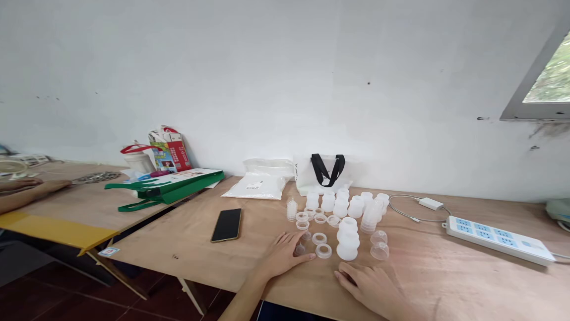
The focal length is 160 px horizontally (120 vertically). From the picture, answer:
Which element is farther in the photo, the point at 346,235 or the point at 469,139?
the point at 469,139

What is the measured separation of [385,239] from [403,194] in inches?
15.21

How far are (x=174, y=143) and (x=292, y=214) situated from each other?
816mm

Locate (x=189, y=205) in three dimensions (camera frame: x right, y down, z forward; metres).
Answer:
(-0.404, 0.256, 0.699)

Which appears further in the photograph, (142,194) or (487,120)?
(142,194)

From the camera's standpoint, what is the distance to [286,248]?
38.6cm

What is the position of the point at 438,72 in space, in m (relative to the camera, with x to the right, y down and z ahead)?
(0.523, -0.392, 0.521)

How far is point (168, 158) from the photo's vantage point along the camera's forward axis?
922 millimetres

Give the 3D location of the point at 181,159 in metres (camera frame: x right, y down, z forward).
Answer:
(-0.580, -0.007, 0.951)

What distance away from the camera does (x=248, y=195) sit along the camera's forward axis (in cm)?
70.2

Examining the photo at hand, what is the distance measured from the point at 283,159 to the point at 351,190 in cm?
40.8

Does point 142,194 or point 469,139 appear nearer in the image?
point 469,139

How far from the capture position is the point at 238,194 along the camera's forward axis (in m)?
0.714

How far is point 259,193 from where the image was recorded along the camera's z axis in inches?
27.12

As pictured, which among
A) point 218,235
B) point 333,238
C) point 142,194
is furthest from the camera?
point 142,194

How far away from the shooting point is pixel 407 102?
0.579 meters

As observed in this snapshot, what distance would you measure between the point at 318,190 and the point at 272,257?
16.15 inches

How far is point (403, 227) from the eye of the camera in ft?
1.562

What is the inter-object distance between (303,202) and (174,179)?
60.9cm

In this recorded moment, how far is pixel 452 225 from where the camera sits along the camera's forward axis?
1.462 ft

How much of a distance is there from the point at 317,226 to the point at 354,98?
0.649 meters

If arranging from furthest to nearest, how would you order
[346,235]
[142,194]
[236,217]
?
[142,194], [236,217], [346,235]

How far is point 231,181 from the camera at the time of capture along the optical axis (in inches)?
34.91
